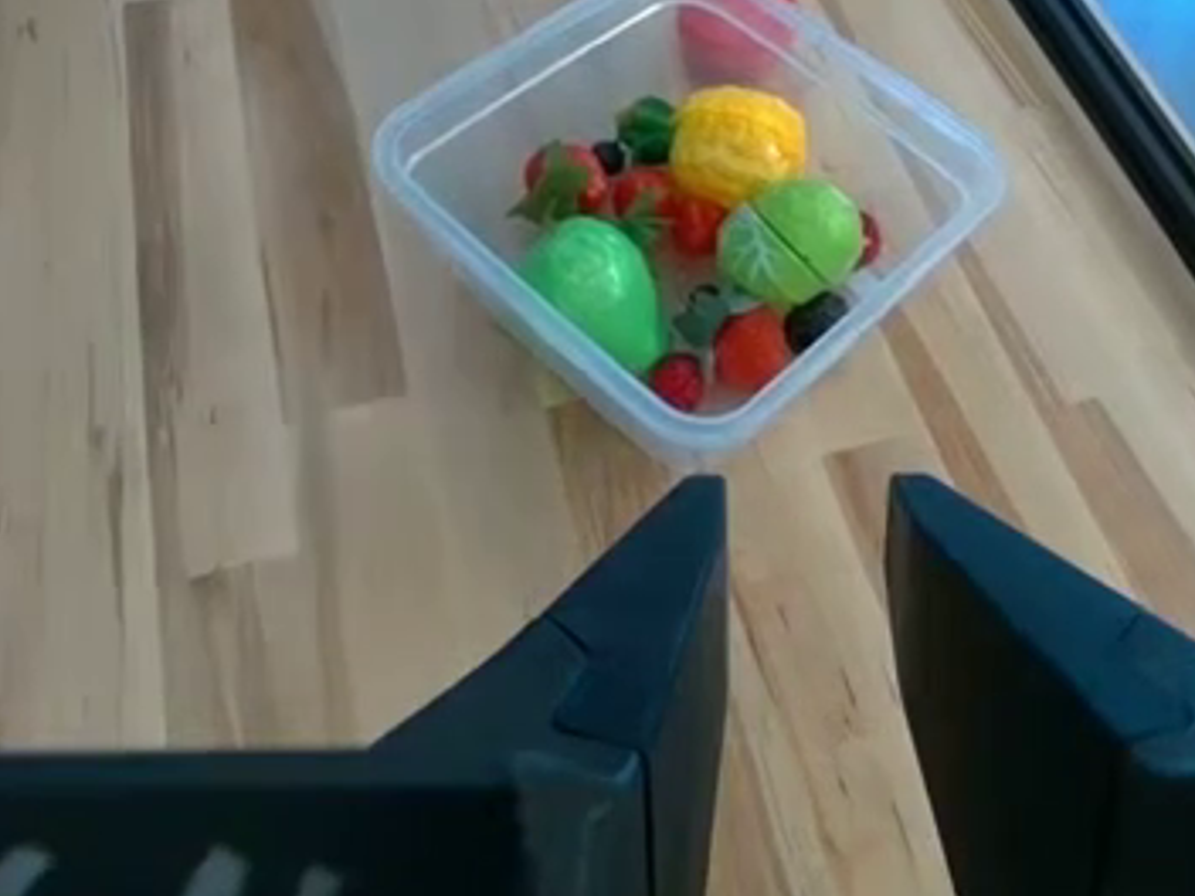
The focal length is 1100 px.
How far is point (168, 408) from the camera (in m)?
0.385
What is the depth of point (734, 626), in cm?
36.5
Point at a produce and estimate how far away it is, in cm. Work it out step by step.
Pixel: (738, 127)
Endpoints: (673, 145), (806, 145)
Apparent size = 806 - 673 = 133 px
Actual size ≈ 5.0 cm
Depth = focal length · actual size / apparent size = 1100 · 5.0 / 133 = 41.4 cm
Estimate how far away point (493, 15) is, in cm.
51.2
